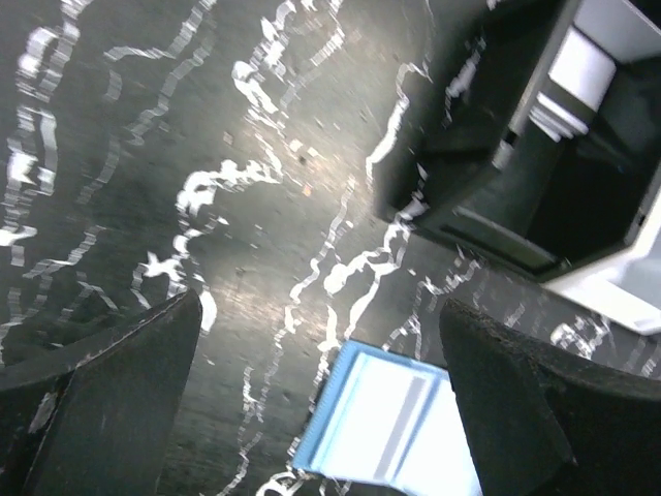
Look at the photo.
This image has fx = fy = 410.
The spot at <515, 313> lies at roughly 32.8cm from the camera.
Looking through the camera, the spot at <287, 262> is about 26.6cm away.
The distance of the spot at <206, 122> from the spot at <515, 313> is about 27.4cm.
